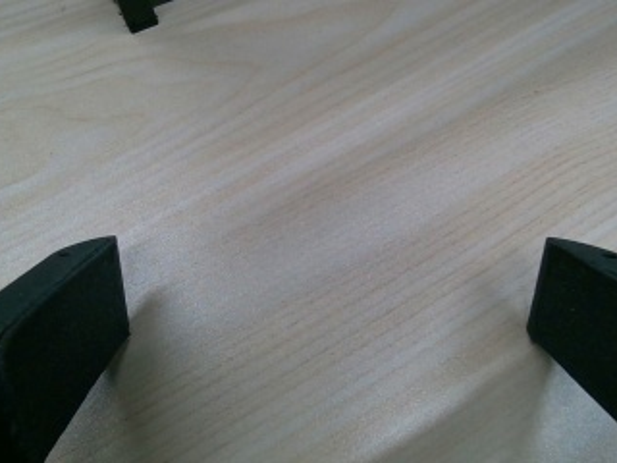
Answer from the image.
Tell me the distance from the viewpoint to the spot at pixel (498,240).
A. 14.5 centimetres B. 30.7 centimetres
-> A. 14.5 centimetres
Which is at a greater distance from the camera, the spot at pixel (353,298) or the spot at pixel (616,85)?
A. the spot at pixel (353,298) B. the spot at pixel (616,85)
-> B. the spot at pixel (616,85)
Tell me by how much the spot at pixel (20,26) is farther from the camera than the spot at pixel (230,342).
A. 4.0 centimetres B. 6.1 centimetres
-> B. 6.1 centimetres
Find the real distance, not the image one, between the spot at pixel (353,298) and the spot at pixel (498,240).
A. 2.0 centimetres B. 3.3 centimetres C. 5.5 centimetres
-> C. 5.5 centimetres
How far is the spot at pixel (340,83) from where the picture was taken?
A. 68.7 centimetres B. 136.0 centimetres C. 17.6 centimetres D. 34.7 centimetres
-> C. 17.6 centimetres
